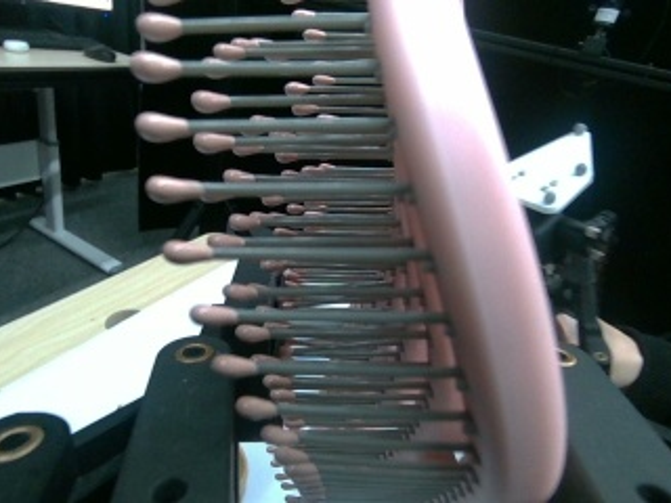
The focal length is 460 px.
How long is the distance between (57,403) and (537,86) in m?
1.171

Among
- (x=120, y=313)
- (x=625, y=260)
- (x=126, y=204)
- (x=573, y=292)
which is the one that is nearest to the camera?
(x=573, y=292)

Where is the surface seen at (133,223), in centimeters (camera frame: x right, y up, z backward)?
(-90.1, 12.6, -196.6)

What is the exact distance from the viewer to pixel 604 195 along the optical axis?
111.1 cm

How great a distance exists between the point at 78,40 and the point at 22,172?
0.572 metres

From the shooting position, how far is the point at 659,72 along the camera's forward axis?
39.94 inches

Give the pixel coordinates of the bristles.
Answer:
[302, 252]

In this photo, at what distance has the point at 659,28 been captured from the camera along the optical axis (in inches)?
40.71

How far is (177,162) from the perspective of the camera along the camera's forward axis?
1.554 meters

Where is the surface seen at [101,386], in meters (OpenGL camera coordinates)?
(-0.210, -0.121, -0.394)

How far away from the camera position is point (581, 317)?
10.56 inches

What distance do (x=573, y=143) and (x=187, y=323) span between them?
15.81 inches

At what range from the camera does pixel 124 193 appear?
219.6 centimetres

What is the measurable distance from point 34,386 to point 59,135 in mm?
1923

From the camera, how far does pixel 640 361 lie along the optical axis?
0.324 m

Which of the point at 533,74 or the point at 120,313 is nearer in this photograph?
the point at 120,313

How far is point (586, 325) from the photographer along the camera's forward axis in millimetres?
267

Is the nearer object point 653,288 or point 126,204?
point 653,288
